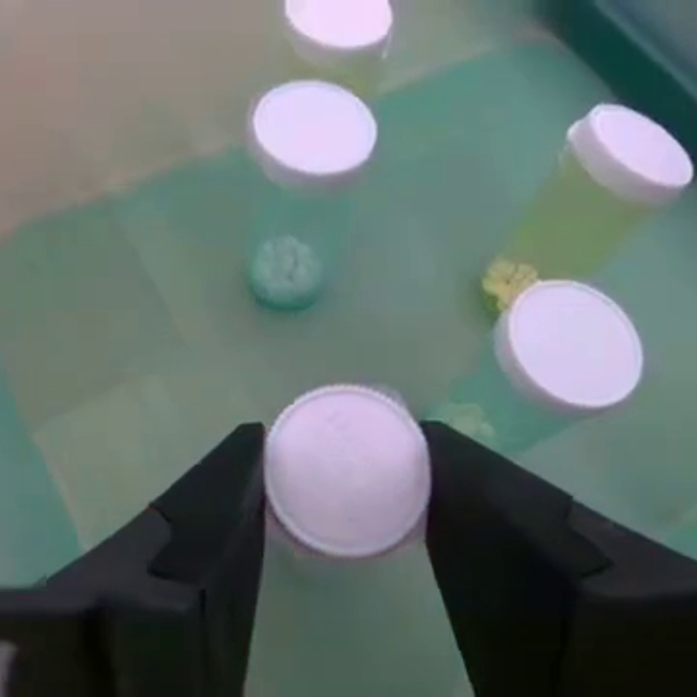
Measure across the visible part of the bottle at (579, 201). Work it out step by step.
Real size: about 6.2 cm
Opposite edges: (484, 291), (661, 126)
Size in the image = sqrt((661 - 484)^2 + (291 - 126)^2) = 242 px
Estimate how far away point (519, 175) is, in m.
0.208
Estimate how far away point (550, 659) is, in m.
0.067
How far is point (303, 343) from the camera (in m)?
0.173
